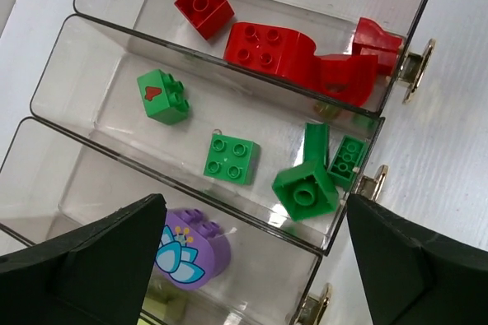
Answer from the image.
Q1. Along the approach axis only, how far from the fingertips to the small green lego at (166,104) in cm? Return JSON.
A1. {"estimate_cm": 9.8}

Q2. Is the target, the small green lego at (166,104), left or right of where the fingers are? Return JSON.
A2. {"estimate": "left"}

